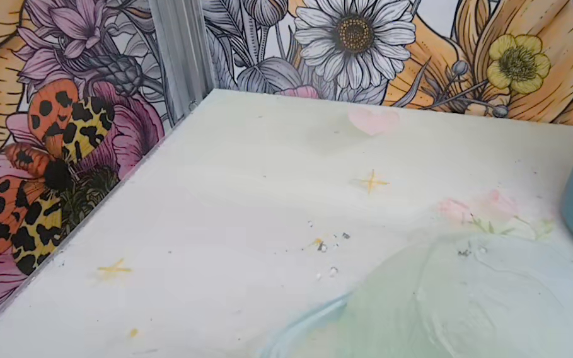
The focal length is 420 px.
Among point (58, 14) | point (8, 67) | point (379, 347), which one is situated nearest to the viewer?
point (379, 347)

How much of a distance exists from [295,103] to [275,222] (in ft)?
0.562

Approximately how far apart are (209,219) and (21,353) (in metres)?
0.131

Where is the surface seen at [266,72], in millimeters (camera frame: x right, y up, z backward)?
(-21, 116, -498)

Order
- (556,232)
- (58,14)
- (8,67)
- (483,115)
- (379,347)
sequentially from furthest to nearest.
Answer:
1. (483,115)
2. (58,14)
3. (8,67)
4. (556,232)
5. (379,347)

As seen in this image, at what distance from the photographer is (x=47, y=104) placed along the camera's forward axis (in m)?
0.340

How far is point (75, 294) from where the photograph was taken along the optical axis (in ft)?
0.947

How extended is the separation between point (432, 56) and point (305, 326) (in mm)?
298

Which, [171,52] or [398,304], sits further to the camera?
[171,52]

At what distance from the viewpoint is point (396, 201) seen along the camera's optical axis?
0.323 metres

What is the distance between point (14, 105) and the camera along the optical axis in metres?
0.314

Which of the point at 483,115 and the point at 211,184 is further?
the point at 483,115

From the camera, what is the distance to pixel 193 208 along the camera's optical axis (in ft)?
1.118

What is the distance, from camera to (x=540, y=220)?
0.293 m

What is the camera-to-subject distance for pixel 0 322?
0.278 meters

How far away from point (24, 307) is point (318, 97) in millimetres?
331

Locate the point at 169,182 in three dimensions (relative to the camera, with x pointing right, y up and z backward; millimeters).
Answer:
(-96, -2, -371)

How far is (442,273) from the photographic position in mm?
267

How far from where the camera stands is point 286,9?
1.473ft

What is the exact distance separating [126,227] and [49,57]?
0.131m

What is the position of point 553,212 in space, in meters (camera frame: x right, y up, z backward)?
(0.200, -0.023, -0.297)

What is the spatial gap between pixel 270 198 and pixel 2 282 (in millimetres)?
193

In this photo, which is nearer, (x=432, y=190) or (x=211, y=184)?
(x=432, y=190)
